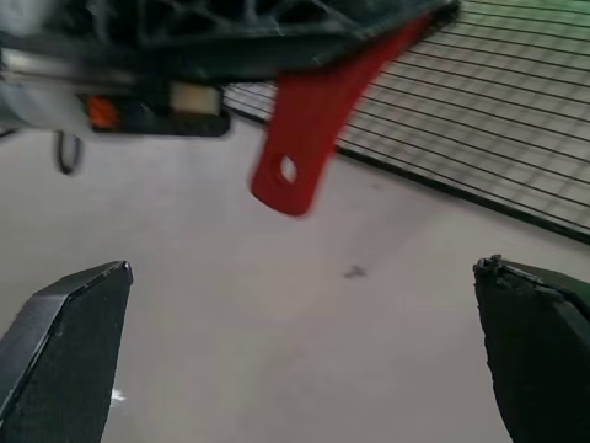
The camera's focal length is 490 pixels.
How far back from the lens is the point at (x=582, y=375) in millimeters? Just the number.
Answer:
70
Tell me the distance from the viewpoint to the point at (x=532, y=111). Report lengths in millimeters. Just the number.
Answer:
250
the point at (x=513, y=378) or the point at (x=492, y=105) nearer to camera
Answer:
point at (x=513, y=378)
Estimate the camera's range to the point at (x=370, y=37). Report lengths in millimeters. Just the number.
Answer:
95
